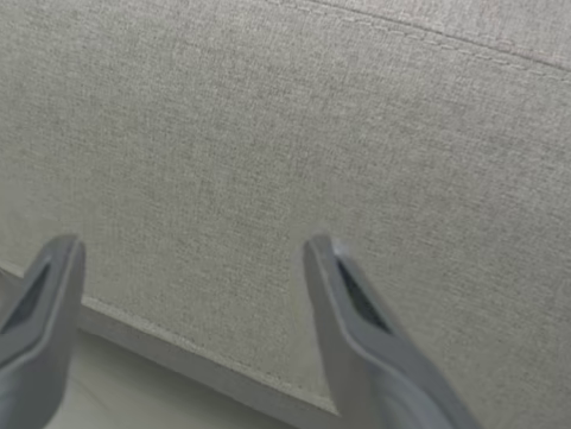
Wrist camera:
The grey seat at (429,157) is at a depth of 9.6 in.
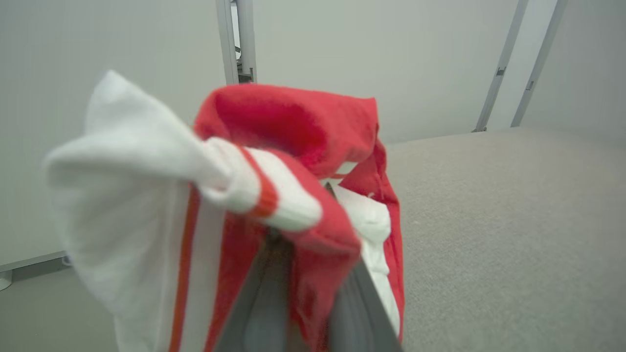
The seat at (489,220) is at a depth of 11.5 in.
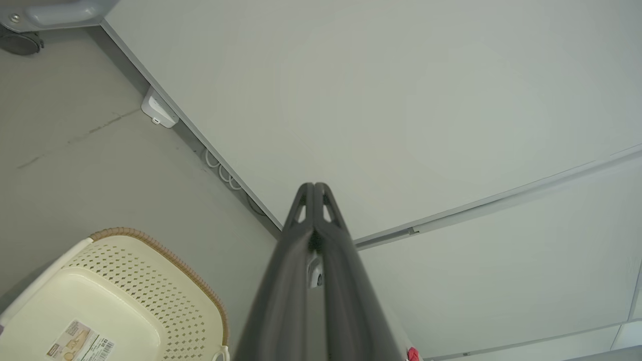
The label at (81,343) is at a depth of 14.0 in.
